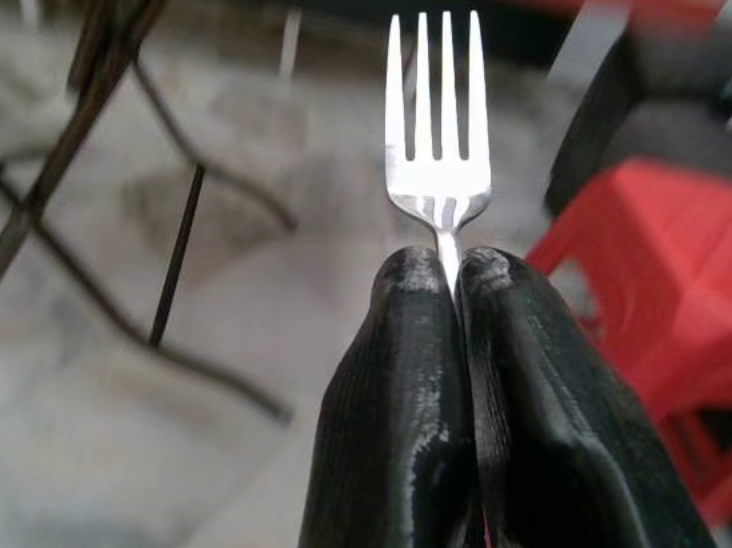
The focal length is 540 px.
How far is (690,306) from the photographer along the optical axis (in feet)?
1.65

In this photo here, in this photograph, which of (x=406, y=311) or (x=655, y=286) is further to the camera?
(x=655, y=286)

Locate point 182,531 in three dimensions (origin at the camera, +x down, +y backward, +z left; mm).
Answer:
(343, -722, 245)

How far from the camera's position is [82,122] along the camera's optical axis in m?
0.57

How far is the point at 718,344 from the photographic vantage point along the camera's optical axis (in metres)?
0.50

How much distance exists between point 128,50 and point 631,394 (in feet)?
2.13

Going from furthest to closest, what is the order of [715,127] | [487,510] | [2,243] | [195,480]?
[715,127]
[195,480]
[2,243]
[487,510]

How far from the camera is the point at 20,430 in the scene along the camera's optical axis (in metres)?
0.77

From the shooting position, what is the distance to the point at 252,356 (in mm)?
899

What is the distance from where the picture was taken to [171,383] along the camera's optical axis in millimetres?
844

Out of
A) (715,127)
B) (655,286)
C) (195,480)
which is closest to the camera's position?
(655,286)

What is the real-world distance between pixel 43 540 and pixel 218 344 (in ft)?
1.14

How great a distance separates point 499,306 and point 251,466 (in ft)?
2.62

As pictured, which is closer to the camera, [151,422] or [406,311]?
[406,311]

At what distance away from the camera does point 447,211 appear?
0.11 meters

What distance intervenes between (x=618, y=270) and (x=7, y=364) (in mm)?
863

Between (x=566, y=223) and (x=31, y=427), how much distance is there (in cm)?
80.8

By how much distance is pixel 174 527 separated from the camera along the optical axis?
0.72 metres

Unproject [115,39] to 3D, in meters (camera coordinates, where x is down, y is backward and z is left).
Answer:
(-0.258, -0.582, 0.275)

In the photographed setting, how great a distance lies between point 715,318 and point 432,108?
48.2 centimetres

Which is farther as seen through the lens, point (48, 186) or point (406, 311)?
point (48, 186)

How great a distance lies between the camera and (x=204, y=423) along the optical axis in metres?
0.82

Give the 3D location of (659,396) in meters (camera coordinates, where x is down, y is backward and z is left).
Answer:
(0.128, -0.561, -0.307)
